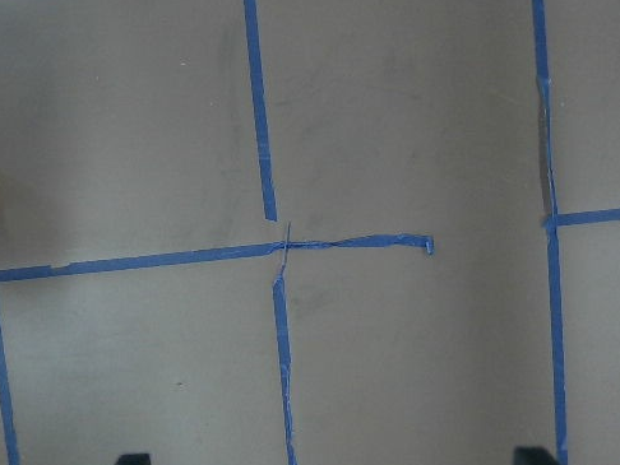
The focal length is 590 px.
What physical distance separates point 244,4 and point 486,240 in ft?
0.932

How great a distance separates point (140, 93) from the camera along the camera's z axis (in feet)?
1.599

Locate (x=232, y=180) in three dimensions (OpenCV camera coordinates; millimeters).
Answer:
(-65, -44, 498)

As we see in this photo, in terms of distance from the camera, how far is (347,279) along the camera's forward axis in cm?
51.0

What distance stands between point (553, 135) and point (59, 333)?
1.492ft

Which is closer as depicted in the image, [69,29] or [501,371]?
[69,29]

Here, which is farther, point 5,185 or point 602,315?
point 602,315

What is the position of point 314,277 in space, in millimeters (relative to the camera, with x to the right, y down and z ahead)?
(4, 39, 508)

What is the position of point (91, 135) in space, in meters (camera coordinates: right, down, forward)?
(-0.183, -0.081, 0.488)

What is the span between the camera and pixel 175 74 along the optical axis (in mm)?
487

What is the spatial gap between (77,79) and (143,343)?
229mm

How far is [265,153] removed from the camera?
497 mm

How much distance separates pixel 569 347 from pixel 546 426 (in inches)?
2.93

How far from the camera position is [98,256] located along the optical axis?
497mm

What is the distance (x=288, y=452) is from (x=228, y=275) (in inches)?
6.61

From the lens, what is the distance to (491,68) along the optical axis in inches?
19.72

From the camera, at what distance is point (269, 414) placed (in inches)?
20.33

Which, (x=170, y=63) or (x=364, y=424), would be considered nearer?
(x=170, y=63)

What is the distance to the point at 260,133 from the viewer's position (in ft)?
1.626

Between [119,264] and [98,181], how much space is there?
7.2 cm

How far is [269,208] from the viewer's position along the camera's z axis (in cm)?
50.1
